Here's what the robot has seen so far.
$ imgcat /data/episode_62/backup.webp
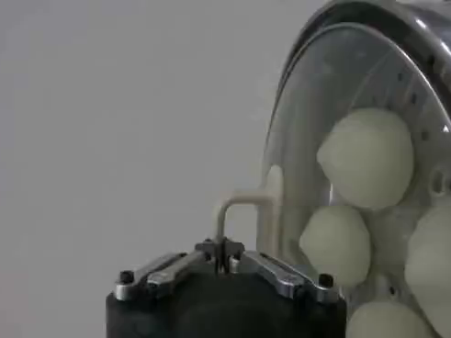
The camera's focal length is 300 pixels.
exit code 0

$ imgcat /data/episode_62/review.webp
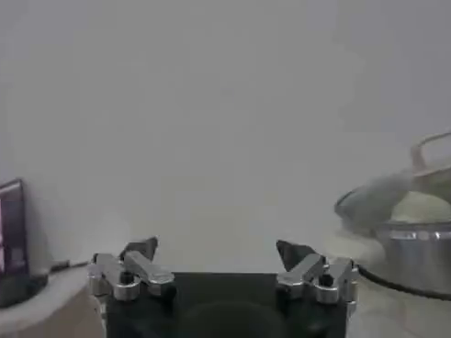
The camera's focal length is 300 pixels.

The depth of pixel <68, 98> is 30.6 inches.
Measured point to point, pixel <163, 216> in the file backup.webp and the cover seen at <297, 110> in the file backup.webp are 13.1 inches apart.
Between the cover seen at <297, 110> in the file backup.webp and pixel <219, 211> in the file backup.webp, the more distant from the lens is the cover seen at <297, 110> in the file backup.webp.
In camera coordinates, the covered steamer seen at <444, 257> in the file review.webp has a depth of 10.9 inches.
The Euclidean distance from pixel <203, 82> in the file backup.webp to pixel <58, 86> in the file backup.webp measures 10.0 inches.
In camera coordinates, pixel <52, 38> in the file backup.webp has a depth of 20.0 inches.
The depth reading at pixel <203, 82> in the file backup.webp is 21.0 inches.
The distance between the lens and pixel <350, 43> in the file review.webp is 27.4 inches.
